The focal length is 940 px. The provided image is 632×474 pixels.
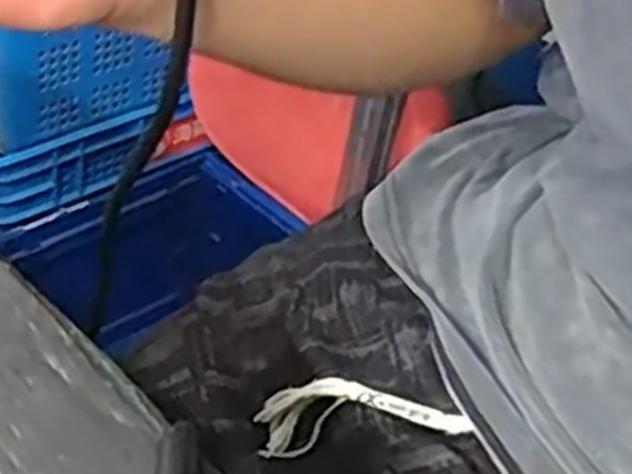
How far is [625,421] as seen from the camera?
0.352 metres

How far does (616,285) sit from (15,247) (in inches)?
31.98

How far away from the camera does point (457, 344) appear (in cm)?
43.5

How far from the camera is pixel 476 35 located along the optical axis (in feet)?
1.314

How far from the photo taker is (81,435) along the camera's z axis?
25.3 centimetres

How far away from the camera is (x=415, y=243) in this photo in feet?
1.599

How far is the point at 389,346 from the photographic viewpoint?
0.466 m

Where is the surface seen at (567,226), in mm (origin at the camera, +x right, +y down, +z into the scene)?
(93, -5, 387)

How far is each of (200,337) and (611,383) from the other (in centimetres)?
23.2

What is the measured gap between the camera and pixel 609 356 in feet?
1.177

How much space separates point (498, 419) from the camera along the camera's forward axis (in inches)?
15.95

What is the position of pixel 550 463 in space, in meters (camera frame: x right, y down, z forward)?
(0.083, 0.083, 0.382)

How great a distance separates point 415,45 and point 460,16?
2.4 cm

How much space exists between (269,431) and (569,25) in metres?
0.232

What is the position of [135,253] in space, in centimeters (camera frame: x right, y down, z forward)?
(-23.3, 2.2, 119.9)

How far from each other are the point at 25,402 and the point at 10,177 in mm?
855

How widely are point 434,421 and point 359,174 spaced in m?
0.696

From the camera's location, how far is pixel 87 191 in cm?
113.4
